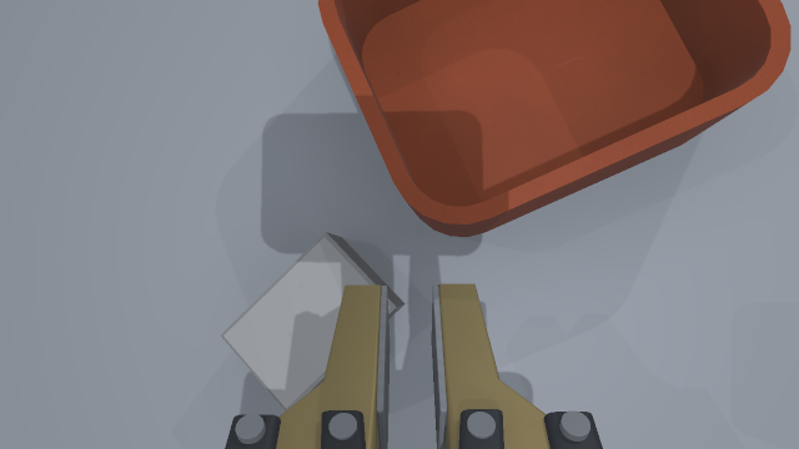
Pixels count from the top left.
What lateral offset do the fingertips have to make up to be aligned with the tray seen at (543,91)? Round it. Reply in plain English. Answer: The off-center distance of the tray seen at (543,91) from the gripper centerline is 5cm right.
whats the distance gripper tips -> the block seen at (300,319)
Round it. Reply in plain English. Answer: Right now, the block seen at (300,319) is 7cm from the gripper tips.
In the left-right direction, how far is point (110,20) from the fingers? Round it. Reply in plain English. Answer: Measured left/right from the fingertips, point (110,20) sits 12cm left.
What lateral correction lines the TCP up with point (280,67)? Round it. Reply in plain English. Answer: Compared with the fingertips, point (280,67) sits off to the side by 5cm left.
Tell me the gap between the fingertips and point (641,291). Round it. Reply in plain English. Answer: The distance from the fingertips to point (641,291) is 11cm.
